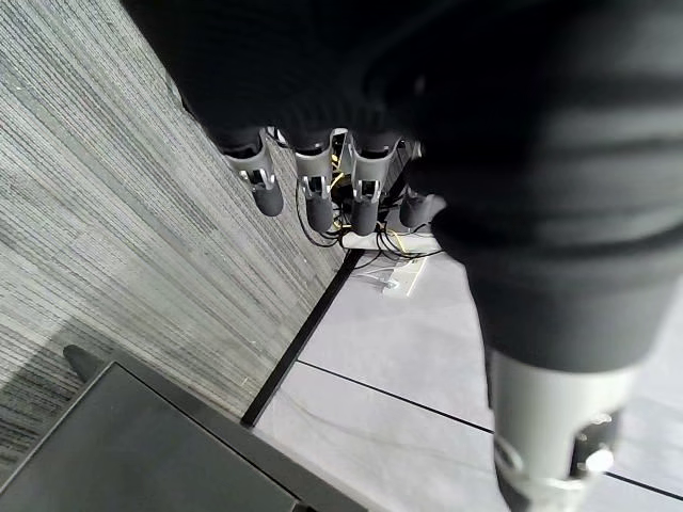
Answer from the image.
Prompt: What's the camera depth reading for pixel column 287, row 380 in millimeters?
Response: Somewhere near 846 millimeters.

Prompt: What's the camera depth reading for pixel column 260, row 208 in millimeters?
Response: Somewhere near 168 millimeters.

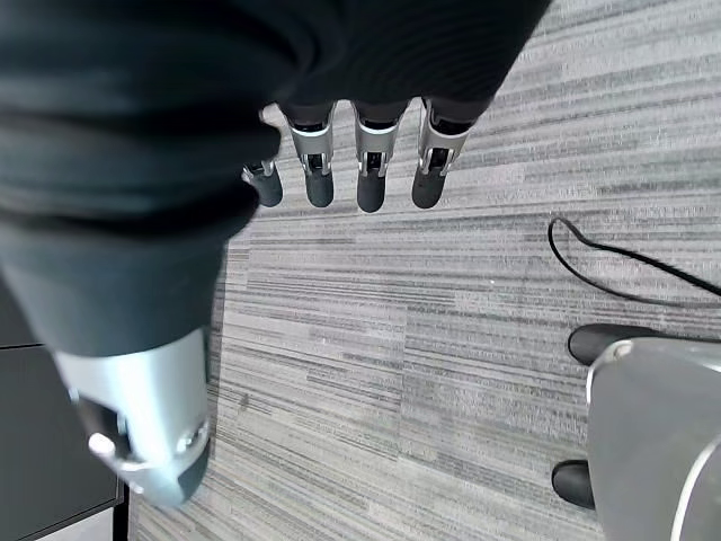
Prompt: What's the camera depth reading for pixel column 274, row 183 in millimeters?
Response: Somewhere near 163 millimeters.

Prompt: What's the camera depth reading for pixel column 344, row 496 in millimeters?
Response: Somewhere near 738 millimeters.

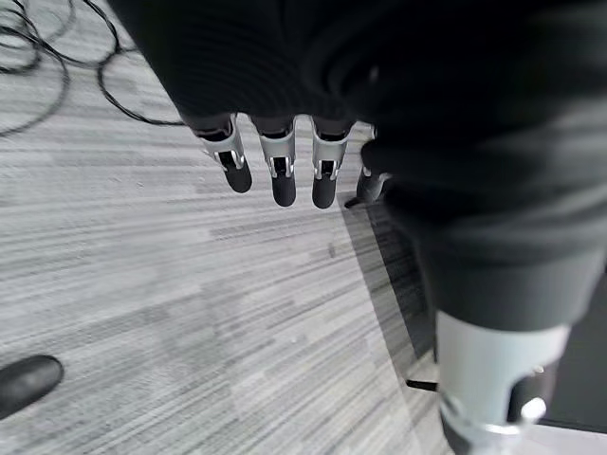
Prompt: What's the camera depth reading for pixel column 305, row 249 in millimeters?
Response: Somewhere near 840 millimeters.

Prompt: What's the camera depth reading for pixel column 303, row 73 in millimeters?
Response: Somewhere near 62 millimeters.

